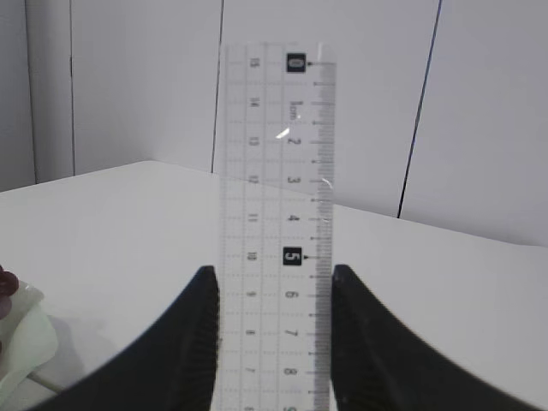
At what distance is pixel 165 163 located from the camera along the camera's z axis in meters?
0.964

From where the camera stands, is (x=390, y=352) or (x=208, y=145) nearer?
(x=390, y=352)

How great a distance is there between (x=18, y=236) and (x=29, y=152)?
0.718m

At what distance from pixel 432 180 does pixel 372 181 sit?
4.15 inches

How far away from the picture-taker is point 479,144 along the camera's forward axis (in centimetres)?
69.3

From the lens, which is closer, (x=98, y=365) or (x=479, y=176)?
(x=98, y=365)

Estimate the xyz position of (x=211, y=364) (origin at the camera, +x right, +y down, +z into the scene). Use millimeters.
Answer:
(-15, 42, 100)

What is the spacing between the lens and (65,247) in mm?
508

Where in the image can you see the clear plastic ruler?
(278,223)

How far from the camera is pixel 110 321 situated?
1.237 feet

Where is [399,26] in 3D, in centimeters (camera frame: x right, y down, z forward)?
(20.5, -26.7, 69.9)

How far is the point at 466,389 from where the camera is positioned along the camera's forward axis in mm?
64

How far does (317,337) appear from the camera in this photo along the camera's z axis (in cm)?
11.8

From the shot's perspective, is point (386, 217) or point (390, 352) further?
point (386, 217)

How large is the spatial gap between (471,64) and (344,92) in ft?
0.685

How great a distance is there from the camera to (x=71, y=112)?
3.515 ft

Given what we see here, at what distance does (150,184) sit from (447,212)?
1.783ft

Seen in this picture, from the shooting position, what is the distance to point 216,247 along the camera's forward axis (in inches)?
21.75
